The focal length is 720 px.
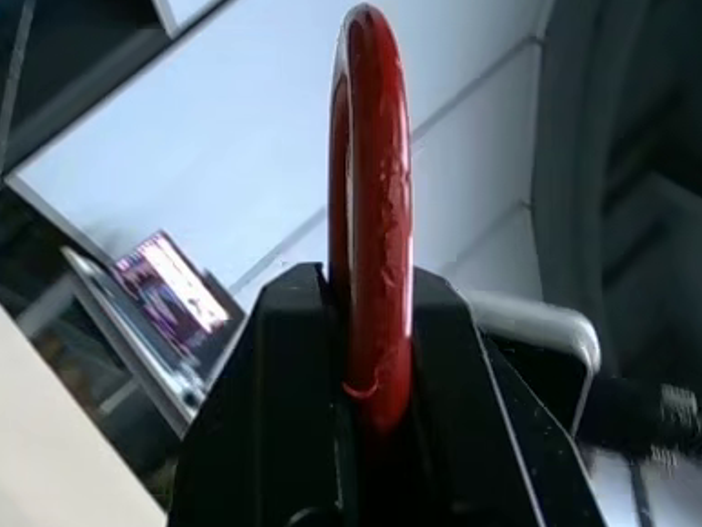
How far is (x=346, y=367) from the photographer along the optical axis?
2.72 inches

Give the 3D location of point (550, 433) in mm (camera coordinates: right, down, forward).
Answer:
(18, 15, 68)

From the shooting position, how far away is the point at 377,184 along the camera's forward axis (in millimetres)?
64

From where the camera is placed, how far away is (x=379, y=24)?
7.1 cm

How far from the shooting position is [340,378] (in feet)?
0.226

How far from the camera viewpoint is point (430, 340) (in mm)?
72

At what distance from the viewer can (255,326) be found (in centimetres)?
7.4

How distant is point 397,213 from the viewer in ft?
0.214

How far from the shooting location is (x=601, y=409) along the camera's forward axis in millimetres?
175

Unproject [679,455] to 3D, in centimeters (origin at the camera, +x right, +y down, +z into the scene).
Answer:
(7.9, 4.6, 18.3)

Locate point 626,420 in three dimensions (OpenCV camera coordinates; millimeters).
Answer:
(64, 37, 176)

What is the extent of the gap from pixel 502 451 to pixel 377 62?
3.6 centimetres

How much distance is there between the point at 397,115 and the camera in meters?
0.066
